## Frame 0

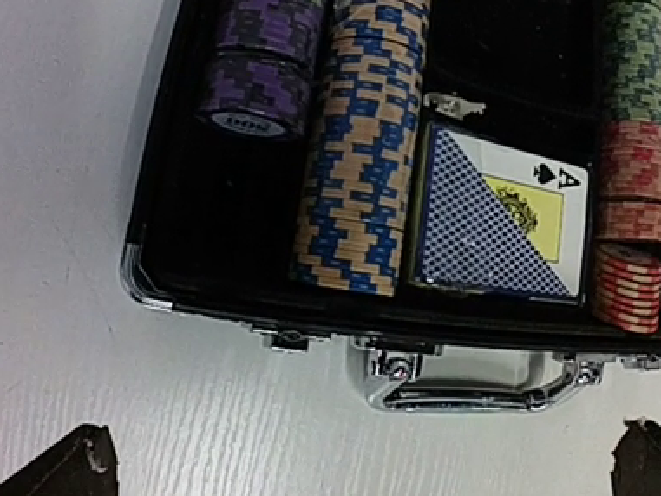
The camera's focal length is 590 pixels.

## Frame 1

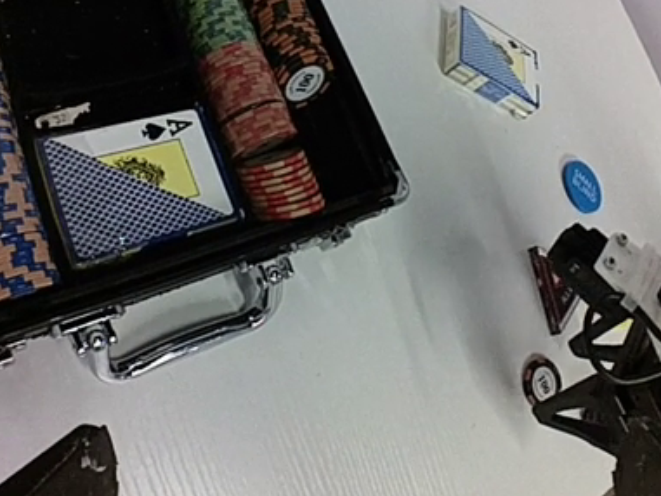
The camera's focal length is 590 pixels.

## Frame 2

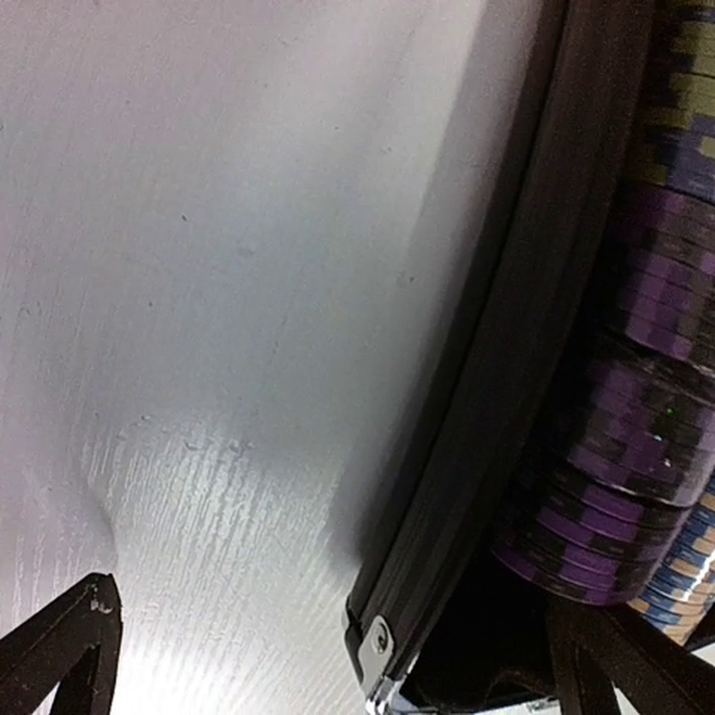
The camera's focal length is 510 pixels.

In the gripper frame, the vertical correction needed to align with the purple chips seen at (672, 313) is 65 mm up.
